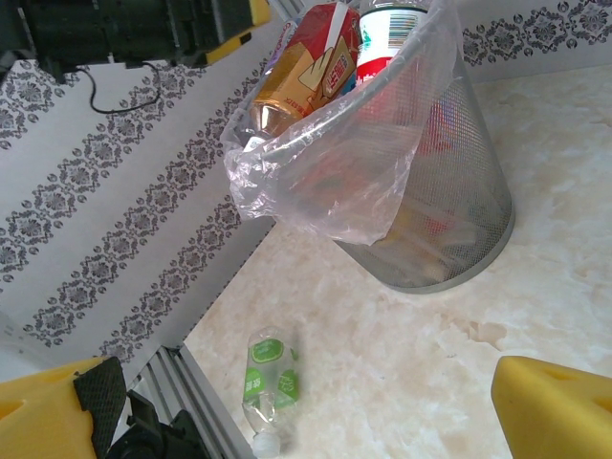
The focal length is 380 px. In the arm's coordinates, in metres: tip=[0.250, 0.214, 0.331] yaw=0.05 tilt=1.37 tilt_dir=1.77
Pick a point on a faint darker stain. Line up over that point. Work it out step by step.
Faint darker stain: at (482, 330)
Going straight down, the gripper lands: below the picture
Error right in the picture ≈ 0.003 m
Error up in the picture ≈ 0.191 m
Picture right, in the arm's axes = (cos(yaw), sin(yaw)) = (cos(0.05), sin(0.05)) = (0.999, 0.050)
Picture up, in the arm's axes = (-sin(yaw), cos(yaw)) = (-0.050, 0.999)
Move = error right × picture right + error up × picture up = 0.003 × (0.999, 0.050) + 0.191 × (-0.050, 0.999) = (-0.007, 0.191) m
New position = tip + move = (0.250, 0.214) + (-0.007, 0.191) = (0.243, 0.405) m
Length of the move = √((-0.007)² + 0.191²) = 0.191 m
Lined up before moving (within 0.02 m)? 0.191 ≥ 0.02, so no
